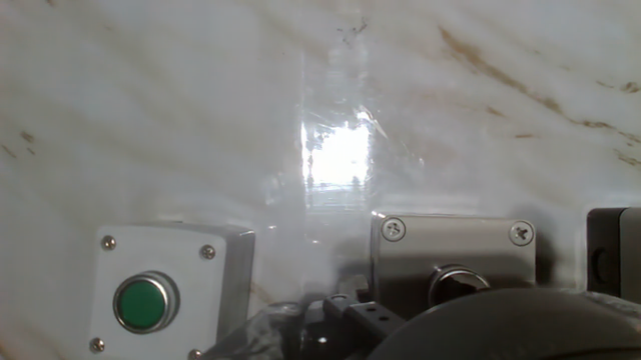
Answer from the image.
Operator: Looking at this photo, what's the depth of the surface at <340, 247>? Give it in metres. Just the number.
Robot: 0.303
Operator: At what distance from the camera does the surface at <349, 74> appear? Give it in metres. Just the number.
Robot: 0.309
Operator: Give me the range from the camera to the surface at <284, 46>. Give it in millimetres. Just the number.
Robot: 312
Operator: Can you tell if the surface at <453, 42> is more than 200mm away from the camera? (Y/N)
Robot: Y.
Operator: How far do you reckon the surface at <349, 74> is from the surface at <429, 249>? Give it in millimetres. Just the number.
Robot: 144
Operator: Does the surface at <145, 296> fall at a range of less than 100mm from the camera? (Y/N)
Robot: N.
